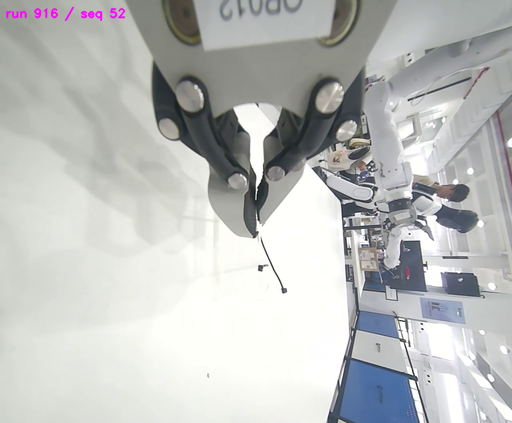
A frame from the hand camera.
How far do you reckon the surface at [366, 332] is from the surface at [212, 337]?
Estimated: 5392mm.
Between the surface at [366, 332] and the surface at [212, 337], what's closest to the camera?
The surface at [212, 337] is nearer the lens.
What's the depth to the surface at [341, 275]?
It's 702mm away.
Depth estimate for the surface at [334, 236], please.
The camera is 657mm from the surface at [334, 236].
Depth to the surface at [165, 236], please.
Depth: 124mm.
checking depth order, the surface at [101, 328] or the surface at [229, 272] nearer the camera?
The surface at [101, 328] sits closer.
